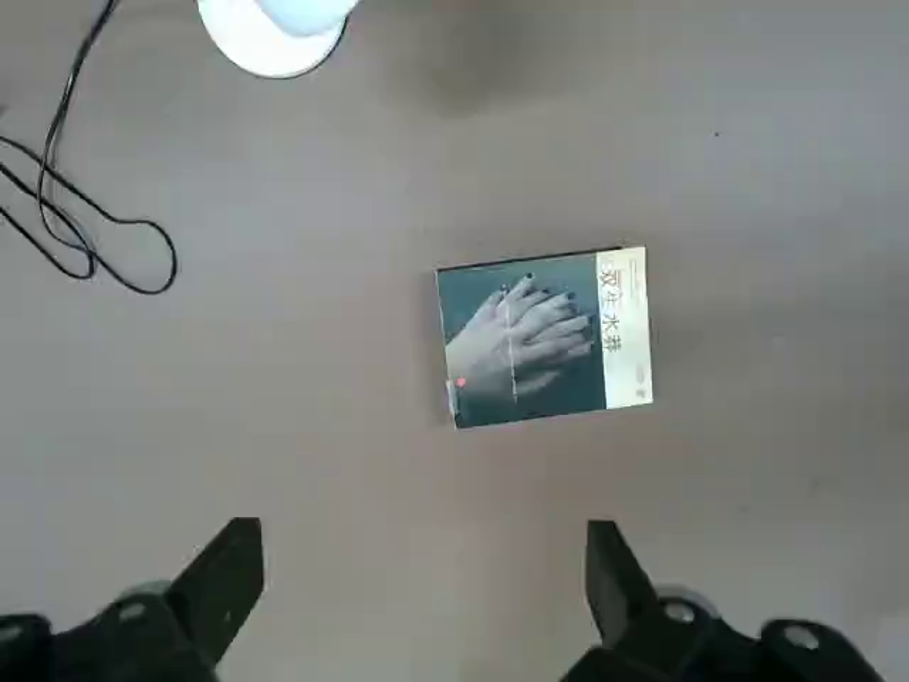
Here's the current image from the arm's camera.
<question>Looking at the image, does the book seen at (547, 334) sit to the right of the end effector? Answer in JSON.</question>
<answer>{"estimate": true}</answer>
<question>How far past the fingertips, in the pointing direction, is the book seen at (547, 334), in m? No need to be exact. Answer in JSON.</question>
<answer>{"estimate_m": 0.41}</answer>
